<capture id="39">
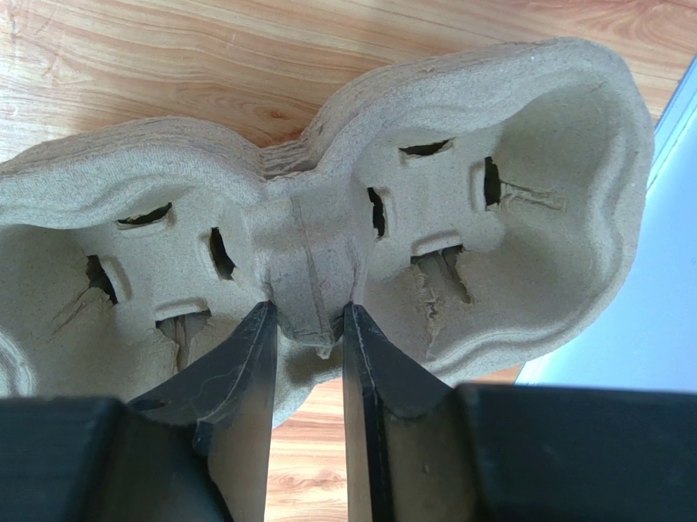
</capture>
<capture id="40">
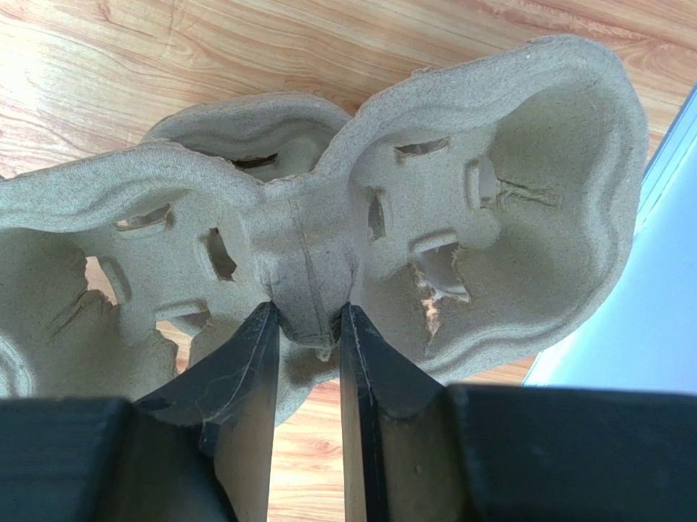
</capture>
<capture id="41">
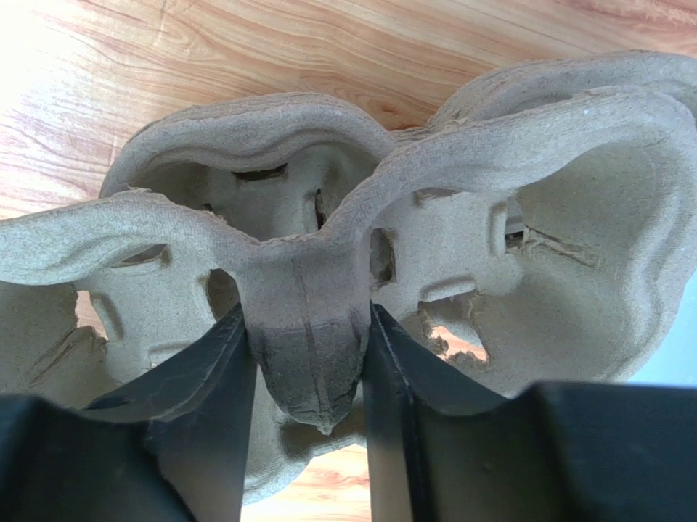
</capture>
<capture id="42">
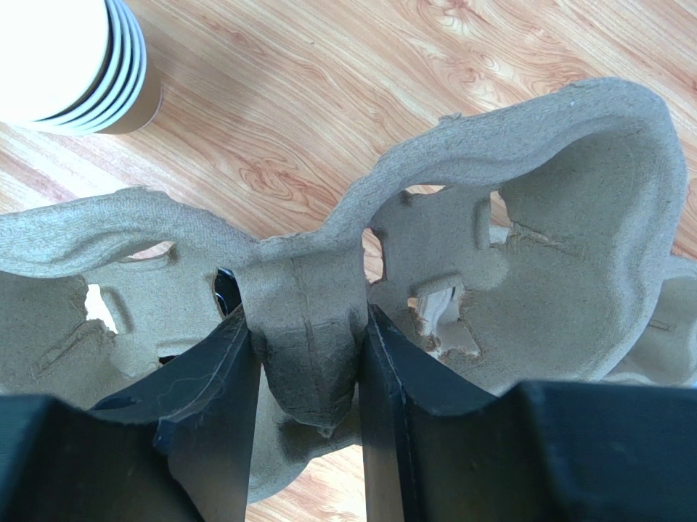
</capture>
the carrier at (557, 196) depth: 147 millimeters.
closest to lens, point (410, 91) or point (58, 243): Point (58, 243).
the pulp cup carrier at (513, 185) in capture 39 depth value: 171 millimeters.
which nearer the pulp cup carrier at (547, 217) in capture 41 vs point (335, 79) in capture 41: The pulp cup carrier at (547, 217) in capture 41.
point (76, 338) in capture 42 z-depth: 146 millimeters.
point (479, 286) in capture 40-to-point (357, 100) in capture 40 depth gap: 61 millimeters.
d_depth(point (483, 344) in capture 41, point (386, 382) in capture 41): 78 millimeters.
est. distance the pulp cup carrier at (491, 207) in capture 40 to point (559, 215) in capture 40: 25 millimeters.
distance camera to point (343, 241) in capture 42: 109 millimeters.
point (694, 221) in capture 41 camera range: 130 millimeters.
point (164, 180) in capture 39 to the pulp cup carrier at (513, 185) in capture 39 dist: 119 millimeters.
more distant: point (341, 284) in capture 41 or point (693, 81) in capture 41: Point (693, 81) in capture 41.
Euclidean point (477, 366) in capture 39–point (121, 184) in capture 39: 129 millimeters.
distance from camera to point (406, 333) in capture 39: 170 millimeters.
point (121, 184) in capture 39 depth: 120 millimeters.
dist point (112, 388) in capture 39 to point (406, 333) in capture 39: 109 millimeters.
